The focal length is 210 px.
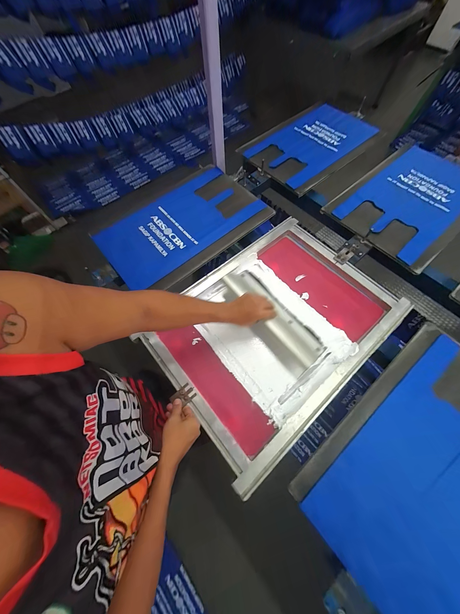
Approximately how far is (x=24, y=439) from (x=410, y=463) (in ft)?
2.939

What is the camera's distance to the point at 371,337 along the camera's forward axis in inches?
22.76

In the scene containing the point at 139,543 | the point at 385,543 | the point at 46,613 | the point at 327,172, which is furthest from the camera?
the point at 327,172

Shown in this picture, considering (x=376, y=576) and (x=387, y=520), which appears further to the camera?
(x=387, y=520)

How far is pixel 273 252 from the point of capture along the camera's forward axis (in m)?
0.727

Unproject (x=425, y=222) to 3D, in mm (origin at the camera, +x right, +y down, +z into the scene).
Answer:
(743, -321, 797)

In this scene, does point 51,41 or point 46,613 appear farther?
point 51,41

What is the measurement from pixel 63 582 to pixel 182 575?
1330mm

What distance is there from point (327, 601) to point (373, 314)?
646 millimetres

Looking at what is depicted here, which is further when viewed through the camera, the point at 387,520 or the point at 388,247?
the point at 388,247

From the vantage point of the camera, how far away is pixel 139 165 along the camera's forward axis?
7.486 feet

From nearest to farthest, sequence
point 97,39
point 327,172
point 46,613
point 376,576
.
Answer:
point 46,613
point 376,576
point 327,172
point 97,39

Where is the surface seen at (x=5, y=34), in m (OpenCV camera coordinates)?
(-1.354, -1.642, 1.270)

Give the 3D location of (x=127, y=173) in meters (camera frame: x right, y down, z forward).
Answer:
(-1.093, -1.422, 2.234)

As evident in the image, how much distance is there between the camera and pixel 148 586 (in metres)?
0.289

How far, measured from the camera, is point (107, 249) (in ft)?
2.511

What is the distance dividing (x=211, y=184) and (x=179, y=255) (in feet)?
1.245

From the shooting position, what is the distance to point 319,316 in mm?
626

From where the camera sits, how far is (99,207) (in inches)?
82.21

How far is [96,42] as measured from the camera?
5.162 feet

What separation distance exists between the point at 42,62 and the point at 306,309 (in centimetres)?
230.1

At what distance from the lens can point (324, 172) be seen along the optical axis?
89.5 cm

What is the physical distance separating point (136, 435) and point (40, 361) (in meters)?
0.204
